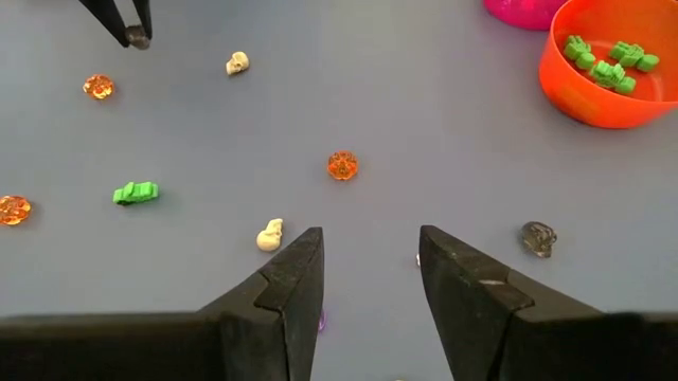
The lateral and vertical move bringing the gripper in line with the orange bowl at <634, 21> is 24 centimetres to the right and 9 centimetres up.
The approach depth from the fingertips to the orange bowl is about 22 centimetres.
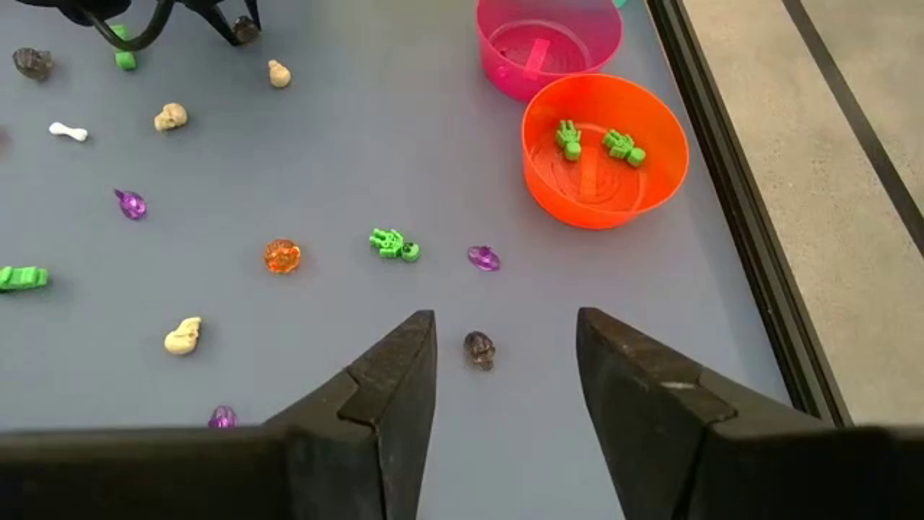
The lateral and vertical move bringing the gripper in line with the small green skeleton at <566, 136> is 7 centimetres to the right and 2 centimetres up.
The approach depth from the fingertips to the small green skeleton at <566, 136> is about 28 centimetres.
